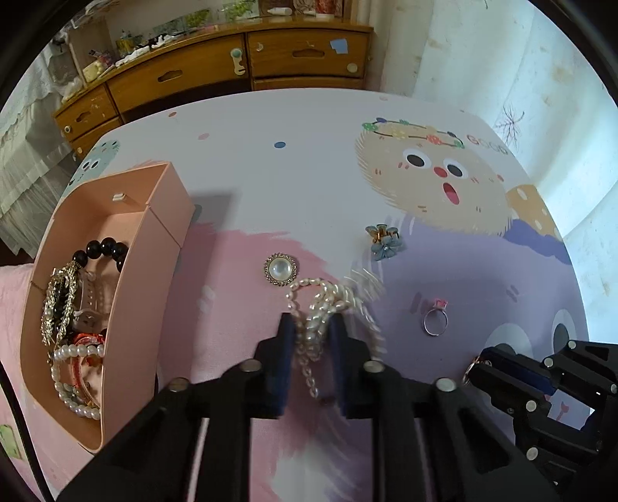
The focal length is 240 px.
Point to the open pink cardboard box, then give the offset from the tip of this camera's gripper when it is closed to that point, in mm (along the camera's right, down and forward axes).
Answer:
(154, 247), offset (-89, -43, -13)

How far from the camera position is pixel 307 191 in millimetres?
172

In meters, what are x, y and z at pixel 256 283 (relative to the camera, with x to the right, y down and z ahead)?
(-0.030, 0.013, 0.140)

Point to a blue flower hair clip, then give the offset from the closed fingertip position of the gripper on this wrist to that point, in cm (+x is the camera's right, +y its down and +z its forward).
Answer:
(384, 241), offset (4.7, -4.7, 0.9)

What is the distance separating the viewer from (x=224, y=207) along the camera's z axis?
166 mm

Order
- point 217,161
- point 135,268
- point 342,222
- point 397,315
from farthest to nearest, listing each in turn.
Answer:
point 217,161
point 342,222
point 397,315
point 135,268

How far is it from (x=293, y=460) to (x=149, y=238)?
14.6 cm

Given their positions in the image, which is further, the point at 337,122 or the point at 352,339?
the point at 337,122

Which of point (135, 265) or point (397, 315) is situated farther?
point (397, 315)

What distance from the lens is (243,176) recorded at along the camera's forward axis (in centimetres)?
18.0

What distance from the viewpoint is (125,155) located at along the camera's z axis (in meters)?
0.210

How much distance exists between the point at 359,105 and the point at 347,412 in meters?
0.303

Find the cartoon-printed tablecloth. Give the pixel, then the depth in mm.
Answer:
[309,162], 187 mm

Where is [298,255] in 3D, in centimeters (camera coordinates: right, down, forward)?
(-0.6, -0.4, 14.8)

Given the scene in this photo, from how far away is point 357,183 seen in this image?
0.177m

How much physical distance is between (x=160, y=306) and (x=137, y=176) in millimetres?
92

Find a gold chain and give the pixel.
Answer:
(58,301)

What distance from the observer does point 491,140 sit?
0.235 m

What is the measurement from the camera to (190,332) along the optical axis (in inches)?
4.93

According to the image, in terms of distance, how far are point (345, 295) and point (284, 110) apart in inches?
8.65

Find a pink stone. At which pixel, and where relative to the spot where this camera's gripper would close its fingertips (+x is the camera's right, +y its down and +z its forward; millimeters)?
[435, 322], offset (79, 3, -2)

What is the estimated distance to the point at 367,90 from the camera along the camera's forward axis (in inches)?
22.83

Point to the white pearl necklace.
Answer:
(328, 299)
